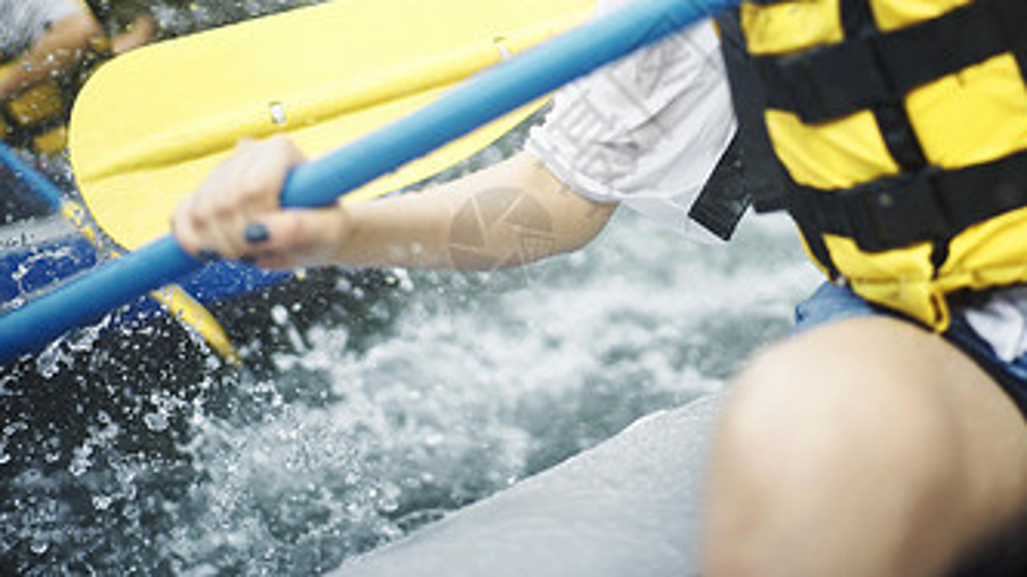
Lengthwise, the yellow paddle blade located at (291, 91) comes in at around 0.43 m.
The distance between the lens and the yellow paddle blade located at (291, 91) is 1.28 m.
